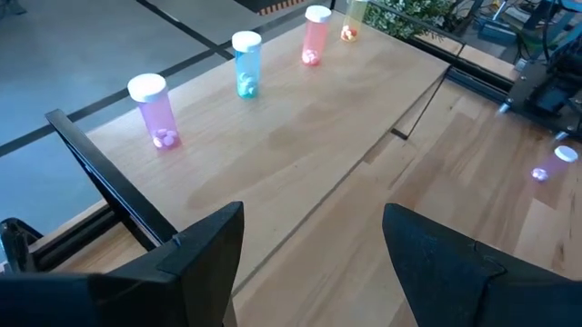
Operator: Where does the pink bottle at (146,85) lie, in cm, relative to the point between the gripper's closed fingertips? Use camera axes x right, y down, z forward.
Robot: (-11.7, -7.8, 10.5)
